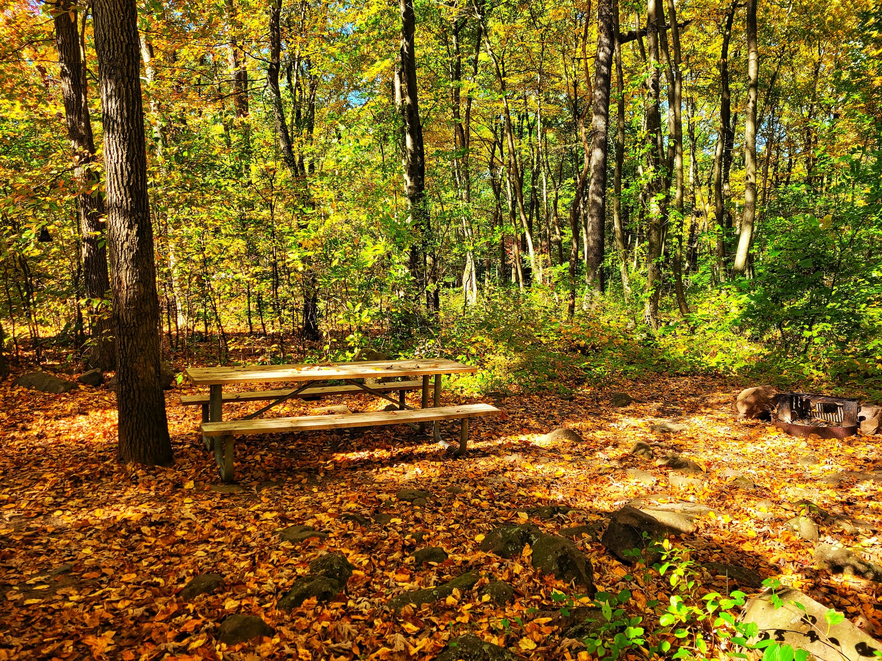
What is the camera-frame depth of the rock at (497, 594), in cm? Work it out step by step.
Opposite edges: (481, 593), (514, 593)
True span parallel to the image plane ≈ 20.7 cm
Span in the image = 514 - 481 = 33 px
Focal length ≈ 470 px
Depth = focal length · true span / span in the image = 470 · 20.7 / 33 = 294.8 cm
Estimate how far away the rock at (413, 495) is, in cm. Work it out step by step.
Opposite edges: (397, 493), (427, 498)
True span parallel to the image plane ≈ 29.1 cm
Span in the image = √((427 - 397)² + (498 - 493)²) = 30 px
Depth = focal length · true span / span in the image = 470 · 29.1 / 30 = 455.9 cm
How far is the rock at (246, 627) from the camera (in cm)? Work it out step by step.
Opposite edges: (218, 637), (269, 625)
True span parallel to the image plane ≈ 28.4 cm
Span in the image = √((269 - 218)² + (637 - 625)²) = 52 px
Depth = focal length · true span / span in the image = 470 · 28.4 / 52 = 256.7 cm
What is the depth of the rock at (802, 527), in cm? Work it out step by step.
Opposite edges: (789, 519), (818, 540)
True span parallel to the image plane ≈ 27.7 cm
Span in the image = √((818 - 789)² + (540 - 519)²) = 36 px
Depth = focal length · true span / span in the image = 470 · 27.7 / 36 = 361.6 cm
